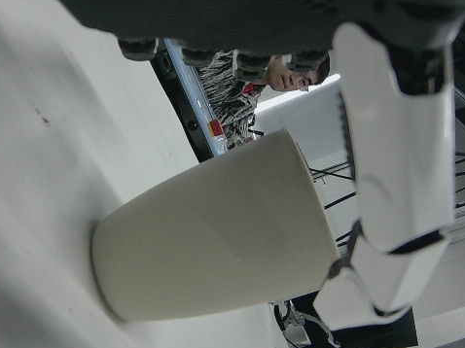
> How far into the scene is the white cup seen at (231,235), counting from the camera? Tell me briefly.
The white cup seen at (231,235) appears at a camera distance of 16.9 cm.
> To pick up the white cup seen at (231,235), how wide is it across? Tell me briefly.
The white cup seen at (231,235) has a width of 6.0 cm.
